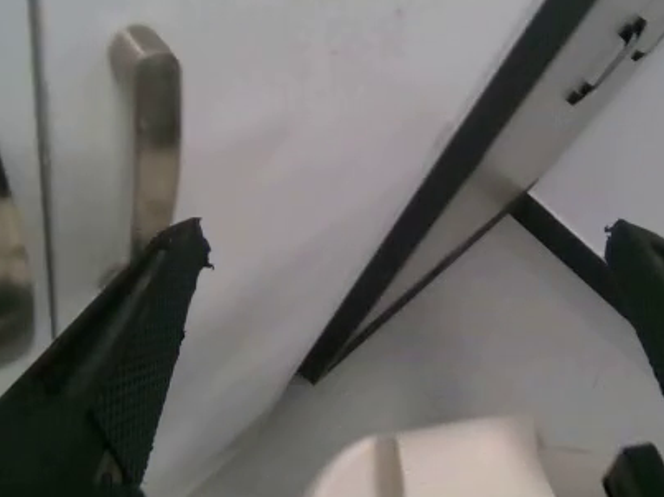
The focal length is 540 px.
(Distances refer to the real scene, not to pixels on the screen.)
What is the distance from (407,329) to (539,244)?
519mm

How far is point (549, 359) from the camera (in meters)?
1.113

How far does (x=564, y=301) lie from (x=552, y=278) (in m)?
0.062

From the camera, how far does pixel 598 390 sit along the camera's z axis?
43.27 inches

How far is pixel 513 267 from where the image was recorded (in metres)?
1.221

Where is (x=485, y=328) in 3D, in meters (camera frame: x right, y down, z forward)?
(0.315, 0.164, 1.082)

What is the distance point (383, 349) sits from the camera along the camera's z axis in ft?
3.145

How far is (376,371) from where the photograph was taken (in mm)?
931

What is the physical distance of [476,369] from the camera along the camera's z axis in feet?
3.332

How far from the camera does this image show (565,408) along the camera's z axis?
41.09 inches

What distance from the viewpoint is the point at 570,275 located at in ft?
4.264

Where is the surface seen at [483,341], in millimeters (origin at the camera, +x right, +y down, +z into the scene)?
(306, 188, 1063)

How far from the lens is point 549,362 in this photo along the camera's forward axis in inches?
43.60

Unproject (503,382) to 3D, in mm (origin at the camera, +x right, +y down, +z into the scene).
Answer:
(335, 262, 1023)
